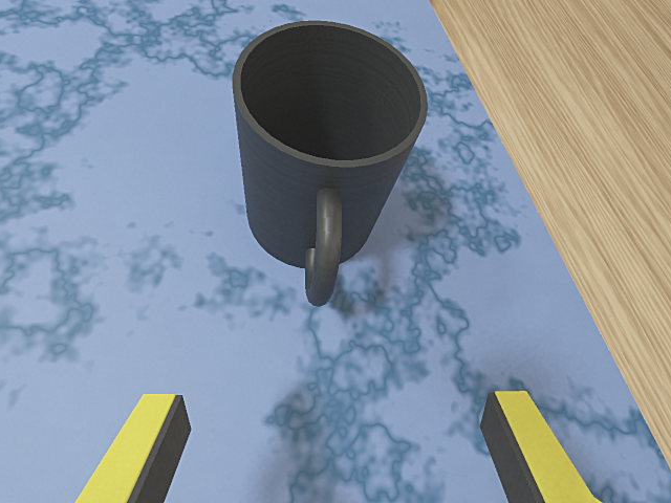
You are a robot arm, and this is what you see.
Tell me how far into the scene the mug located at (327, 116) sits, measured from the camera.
~221 millimeters.
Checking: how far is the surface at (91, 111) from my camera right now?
~252 millimeters.
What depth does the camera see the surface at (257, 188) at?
~176 millimeters.
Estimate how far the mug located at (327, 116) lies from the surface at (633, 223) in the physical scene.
~1227 millimeters.
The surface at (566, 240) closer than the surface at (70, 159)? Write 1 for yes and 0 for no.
0
